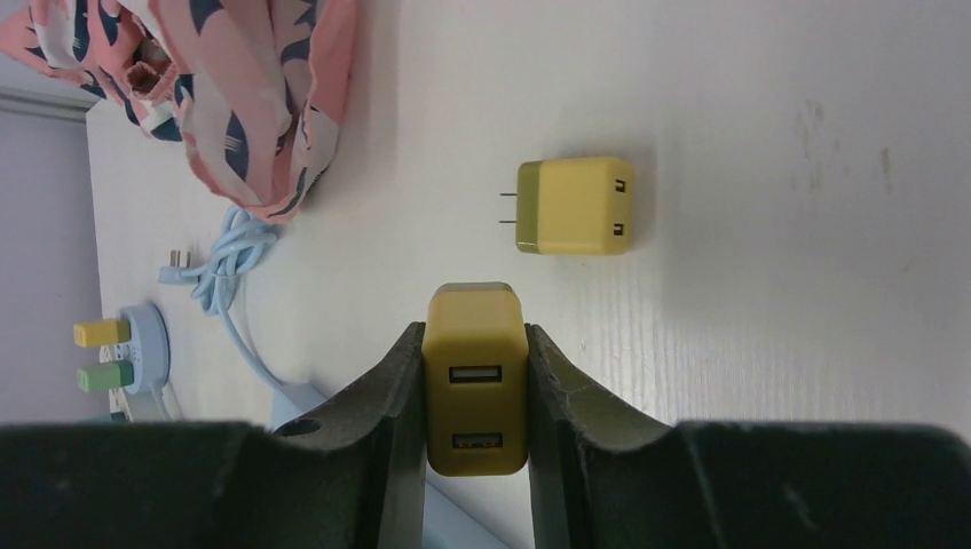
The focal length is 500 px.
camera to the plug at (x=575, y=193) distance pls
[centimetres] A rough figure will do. About 20 centimetres from the camera.
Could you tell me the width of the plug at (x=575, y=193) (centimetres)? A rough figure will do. 5 centimetres wide.
